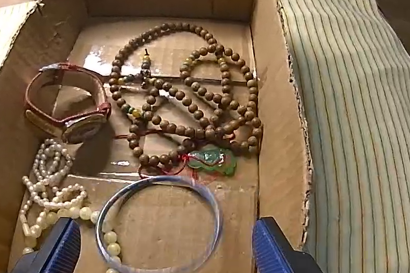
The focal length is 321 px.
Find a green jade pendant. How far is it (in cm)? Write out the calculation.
Position in the image: (215, 160)
Endpoints: (187, 155), (236, 163)
Span in the image = √((236 − 187)² + (163 − 155)²) = 50 px
Actual span ≈ 3.2 cm
Distance = focal length × actual span / span in the image = 321 × 3.2 / 50 = 20.5 cm
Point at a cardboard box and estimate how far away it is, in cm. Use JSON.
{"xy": [282, 64], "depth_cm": 17.8}
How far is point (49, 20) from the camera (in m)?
0.230
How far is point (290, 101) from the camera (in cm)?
16.4
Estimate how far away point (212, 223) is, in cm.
18.3
